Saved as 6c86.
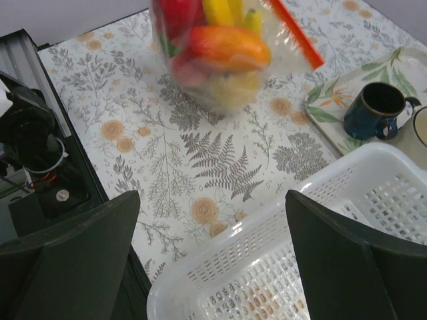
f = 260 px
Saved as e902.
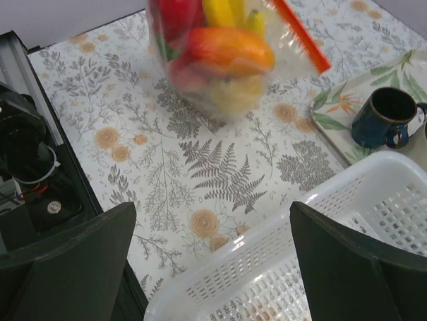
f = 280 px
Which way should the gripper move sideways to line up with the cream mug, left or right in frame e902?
right

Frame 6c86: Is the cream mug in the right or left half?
right

